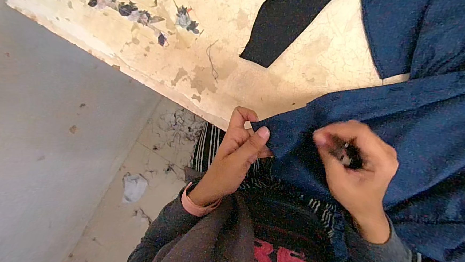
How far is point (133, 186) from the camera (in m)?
1.168
